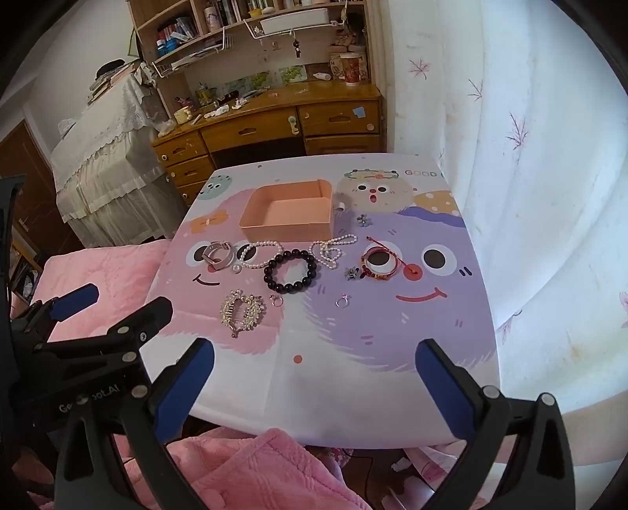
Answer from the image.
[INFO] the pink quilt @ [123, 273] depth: 675 millimeters.
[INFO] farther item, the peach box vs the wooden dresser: The wooden dresser.
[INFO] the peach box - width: 182 millimeters.
